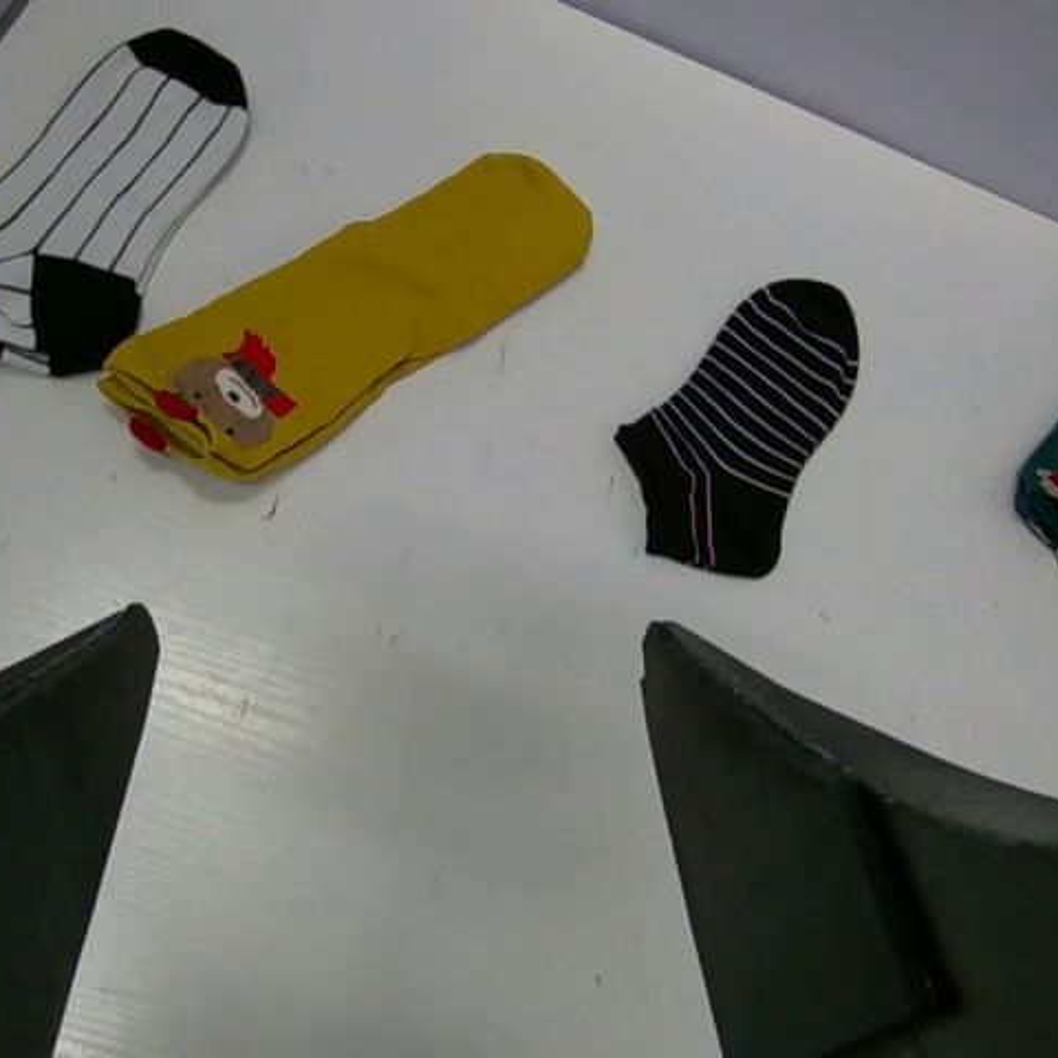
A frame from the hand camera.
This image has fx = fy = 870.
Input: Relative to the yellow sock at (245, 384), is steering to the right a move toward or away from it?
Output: away from
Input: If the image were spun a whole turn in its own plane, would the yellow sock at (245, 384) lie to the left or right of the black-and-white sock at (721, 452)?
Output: left
